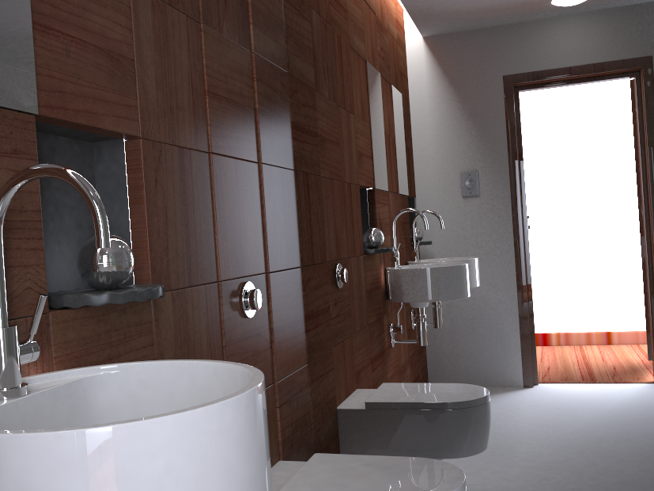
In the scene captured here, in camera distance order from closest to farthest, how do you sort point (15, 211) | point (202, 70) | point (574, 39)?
point (15, 211) → point (202, 70) → point (574, 39)

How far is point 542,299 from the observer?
2095mm

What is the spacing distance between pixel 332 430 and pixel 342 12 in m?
1.35

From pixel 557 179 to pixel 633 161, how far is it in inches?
8.2

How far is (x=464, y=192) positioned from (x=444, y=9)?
0.56m

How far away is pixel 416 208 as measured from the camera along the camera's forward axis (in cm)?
219

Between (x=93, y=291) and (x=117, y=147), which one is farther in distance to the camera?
(x=117, y=147)

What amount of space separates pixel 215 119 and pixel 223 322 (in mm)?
508

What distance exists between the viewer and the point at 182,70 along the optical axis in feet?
5.26

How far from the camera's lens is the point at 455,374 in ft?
7.13

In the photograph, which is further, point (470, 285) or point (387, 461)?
point (470, 285)

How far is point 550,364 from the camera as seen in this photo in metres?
2.09

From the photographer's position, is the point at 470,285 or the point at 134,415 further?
the point at 470,285

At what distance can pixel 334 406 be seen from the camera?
2.29 meters

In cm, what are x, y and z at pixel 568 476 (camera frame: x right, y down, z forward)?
(71, 68, 209)

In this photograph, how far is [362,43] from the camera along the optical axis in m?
2.22

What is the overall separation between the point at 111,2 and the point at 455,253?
1.25m

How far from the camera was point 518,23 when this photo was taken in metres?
2.09

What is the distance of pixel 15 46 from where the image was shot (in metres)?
1.07

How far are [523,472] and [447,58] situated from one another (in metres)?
1.27

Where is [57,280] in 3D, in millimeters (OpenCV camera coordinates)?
(-511, 67, 1312)

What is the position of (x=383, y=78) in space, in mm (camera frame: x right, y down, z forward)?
(176, -523, 2209)

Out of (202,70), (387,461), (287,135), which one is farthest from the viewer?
(287,135)
